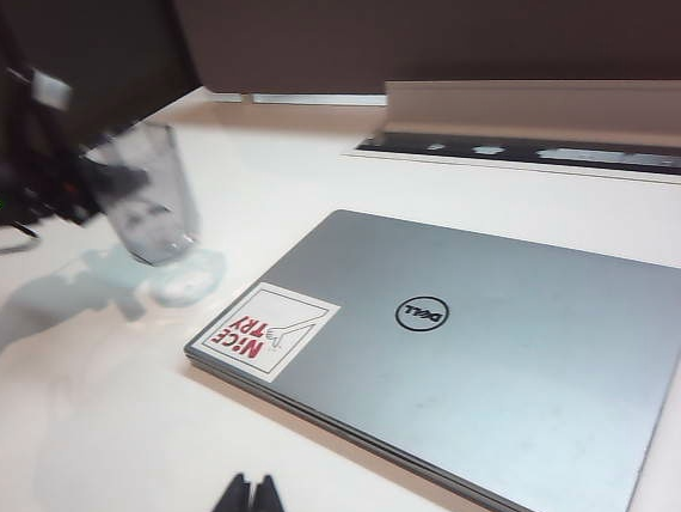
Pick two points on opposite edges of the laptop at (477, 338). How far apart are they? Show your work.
Actual span ~ 32.1 cm
Edge pixels: (289, 251), (656, 422)
Span in the image = sqrt((656 - 289)**2 + (422 - 251)**2) = 405 px
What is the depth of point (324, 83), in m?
0.85
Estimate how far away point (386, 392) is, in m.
0.36
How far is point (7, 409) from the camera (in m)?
0.47
